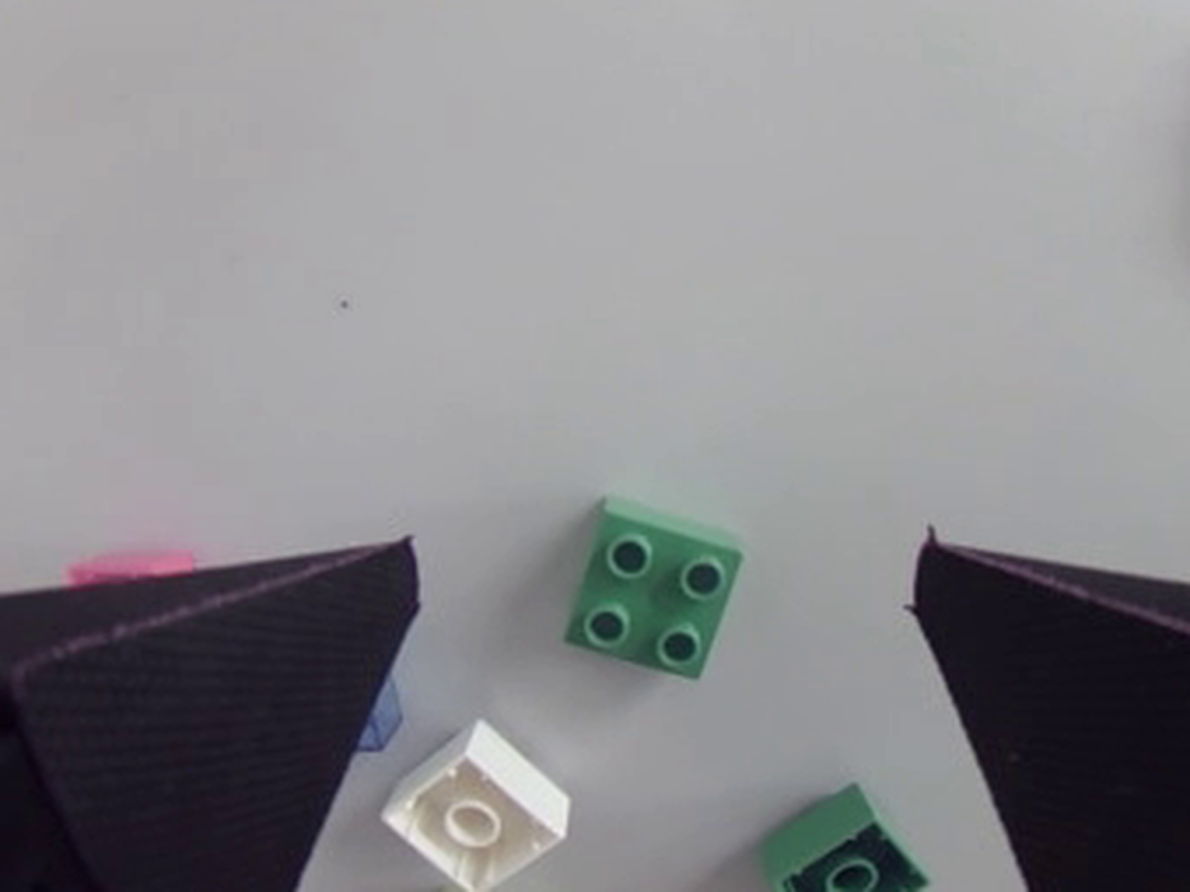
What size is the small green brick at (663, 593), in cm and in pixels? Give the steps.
Physical span ≈ 3.0 cm
Edge pixels: (586, 570), (723, 611)
Apparent span = √((723 - 586)² + (611 - 570)²) = 143 px
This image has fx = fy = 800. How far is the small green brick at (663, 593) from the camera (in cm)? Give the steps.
Distance from the camera = focal length · physical span / apparent span = 800 · 3.0 / 143 = 16.8 cm
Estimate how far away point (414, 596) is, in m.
0.109
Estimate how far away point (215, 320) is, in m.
0.178
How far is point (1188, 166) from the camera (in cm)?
18.9
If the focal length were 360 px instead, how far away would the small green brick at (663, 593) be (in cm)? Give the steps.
Distance from the camera = focal length · physical span / apparent span = 360 · 3.0 / 143 = 7.6 cm
